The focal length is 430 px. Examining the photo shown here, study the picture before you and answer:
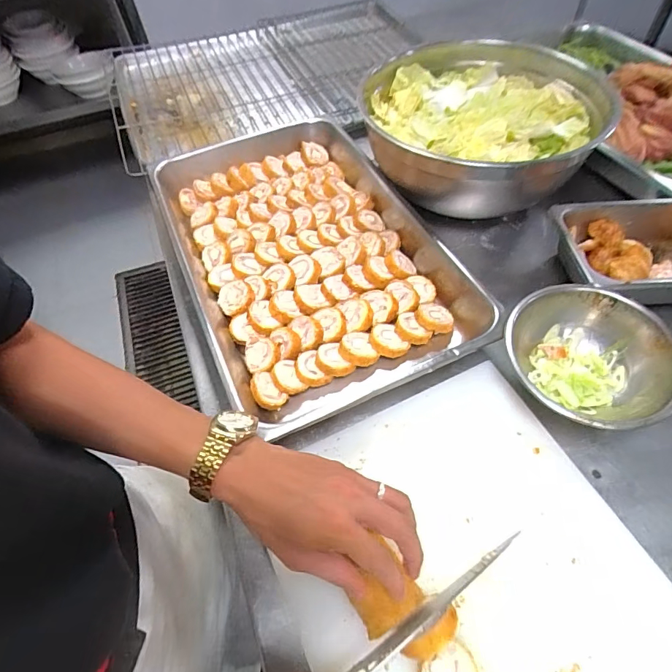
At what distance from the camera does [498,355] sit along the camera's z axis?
514mm

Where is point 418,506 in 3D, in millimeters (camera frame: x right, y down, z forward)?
(82, 169, 431)

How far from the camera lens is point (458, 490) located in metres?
0.437

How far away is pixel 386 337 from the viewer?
0.538 meters

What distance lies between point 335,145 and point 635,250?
0.505 meters

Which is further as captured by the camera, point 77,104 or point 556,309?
point 77,104

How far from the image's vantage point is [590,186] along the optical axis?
0.679 metres

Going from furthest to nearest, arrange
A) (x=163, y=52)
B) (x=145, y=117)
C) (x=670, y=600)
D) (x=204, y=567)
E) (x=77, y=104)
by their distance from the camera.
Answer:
(x=77, y=104) → (x=163, y=52) → (x=145, y=117) → (x=204, y=567) → (x=670, y=600)

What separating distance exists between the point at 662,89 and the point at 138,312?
187.1 centimetres

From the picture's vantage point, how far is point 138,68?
103.4 centimetres

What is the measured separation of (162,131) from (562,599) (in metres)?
0.966

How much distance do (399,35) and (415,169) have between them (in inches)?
28.79

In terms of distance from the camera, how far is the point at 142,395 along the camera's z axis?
13.84 inches

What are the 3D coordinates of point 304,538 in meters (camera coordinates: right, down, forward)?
(-0.022, 0.142, 0.303)

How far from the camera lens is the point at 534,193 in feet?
1.969

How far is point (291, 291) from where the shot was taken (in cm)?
59.1

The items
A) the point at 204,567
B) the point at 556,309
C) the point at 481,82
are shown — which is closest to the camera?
the point at 204,567

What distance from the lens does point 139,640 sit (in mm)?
314

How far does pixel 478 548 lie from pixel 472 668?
9.2cm

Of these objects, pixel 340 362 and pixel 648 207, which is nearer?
pixel 340 362

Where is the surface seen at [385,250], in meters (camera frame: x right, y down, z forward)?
(0.071, -0.123, 0.622)

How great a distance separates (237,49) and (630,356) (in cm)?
109.7

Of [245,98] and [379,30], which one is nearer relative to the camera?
[245,98]
